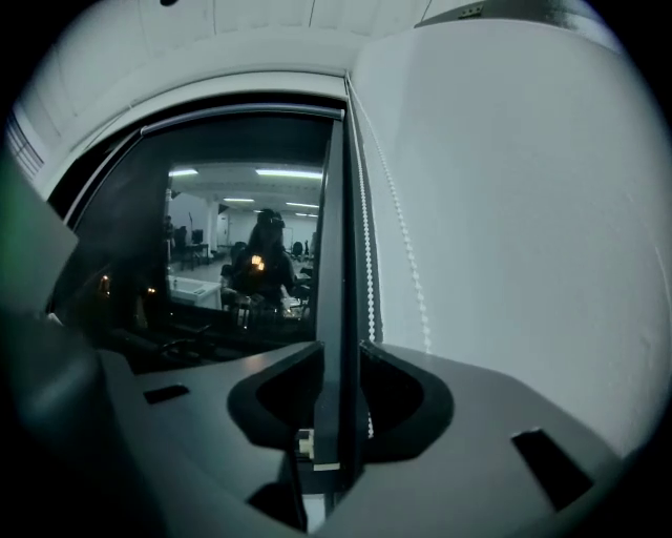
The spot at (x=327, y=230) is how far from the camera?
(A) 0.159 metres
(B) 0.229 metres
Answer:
B
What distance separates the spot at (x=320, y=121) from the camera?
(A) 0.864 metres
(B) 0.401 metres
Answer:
B
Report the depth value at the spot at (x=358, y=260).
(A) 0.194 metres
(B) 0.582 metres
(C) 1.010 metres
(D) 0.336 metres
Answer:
A
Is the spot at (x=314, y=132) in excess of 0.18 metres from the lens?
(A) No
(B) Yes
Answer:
B
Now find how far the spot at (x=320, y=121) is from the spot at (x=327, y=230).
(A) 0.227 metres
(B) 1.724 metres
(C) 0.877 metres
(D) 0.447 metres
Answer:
D
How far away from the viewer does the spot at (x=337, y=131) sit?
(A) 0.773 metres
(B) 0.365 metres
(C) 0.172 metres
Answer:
B
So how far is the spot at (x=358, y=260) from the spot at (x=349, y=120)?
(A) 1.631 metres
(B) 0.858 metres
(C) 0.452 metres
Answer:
C
